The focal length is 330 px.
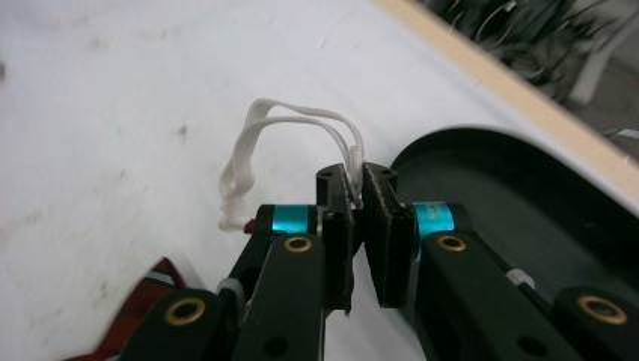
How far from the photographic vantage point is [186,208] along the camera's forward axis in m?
0.209

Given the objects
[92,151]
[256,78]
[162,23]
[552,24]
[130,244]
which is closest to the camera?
[130,244]

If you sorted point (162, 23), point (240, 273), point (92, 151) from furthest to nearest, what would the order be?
point (162, 23), point (92, 151), point (240, 273)

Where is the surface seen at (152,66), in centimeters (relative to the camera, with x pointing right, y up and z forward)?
(-13.9, 9.5, 27.2)

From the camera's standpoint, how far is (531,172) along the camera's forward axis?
240mm

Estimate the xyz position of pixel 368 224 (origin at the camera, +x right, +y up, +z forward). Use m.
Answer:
(0.014, -0.013, 0.095)

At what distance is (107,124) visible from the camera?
0.237 m

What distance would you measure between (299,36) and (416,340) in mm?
272

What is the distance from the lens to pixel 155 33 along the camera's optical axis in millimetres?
294

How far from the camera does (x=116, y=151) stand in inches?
8.90

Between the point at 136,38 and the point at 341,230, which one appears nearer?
the point at 341,230

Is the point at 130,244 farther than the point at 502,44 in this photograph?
No

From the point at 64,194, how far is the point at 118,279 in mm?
71

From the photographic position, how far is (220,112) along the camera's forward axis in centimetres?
25.4

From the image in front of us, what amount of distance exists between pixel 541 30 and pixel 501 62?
0.620ft

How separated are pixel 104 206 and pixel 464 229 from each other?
211 mm

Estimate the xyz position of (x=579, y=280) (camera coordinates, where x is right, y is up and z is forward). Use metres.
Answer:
(0.169, -0.066, 0.212)

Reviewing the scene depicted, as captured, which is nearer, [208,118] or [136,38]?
[208,118]

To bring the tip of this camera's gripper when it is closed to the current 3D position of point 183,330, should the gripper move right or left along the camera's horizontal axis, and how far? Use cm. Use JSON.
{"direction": "left", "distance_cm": 2.9}

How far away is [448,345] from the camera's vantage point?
6.2cm

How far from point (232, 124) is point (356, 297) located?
152mm

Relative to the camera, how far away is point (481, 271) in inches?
2.32

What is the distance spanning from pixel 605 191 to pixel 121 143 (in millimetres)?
328

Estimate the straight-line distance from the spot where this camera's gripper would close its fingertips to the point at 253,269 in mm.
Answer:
50

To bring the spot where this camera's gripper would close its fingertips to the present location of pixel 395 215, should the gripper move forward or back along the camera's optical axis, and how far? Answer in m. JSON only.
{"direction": "back", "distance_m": 0.035}

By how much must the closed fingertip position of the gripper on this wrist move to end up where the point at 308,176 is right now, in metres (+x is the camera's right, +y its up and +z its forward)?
(-0.016, 0.009, 0.118)

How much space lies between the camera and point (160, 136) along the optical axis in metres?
0.236
